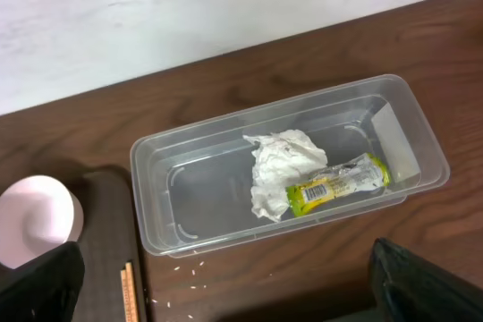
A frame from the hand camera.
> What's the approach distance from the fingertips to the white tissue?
Approximately 27.4 centimeters.
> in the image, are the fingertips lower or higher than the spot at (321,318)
Higher.
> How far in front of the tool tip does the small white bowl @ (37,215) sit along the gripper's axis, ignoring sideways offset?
Approximately 26.9 centimeters.
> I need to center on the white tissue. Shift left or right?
Right.
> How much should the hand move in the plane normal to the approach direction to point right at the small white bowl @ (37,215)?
26.4 centimeters left, 17.2 centimeters down.
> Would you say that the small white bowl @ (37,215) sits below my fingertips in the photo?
No.
